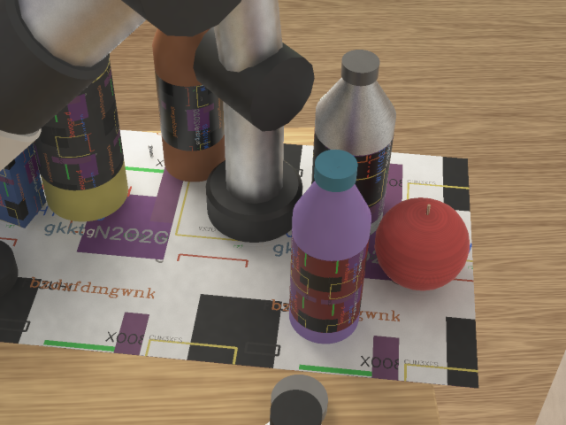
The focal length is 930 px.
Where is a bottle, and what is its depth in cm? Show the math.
Pixel: (359, 127)
Edge pixels: (314, 135), (392, 145)
Size in the image = √((392 − 314)² + (145 − 135)²) = 79 px
Actual size ≈ 6.5 cm
Distance from the camera = focal length × actual size ÷ size in the image = 930 × 6.5 ÷ 79 = 76.5 cm
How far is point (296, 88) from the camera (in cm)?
73.3
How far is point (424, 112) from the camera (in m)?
2.28
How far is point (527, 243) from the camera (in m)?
1.98
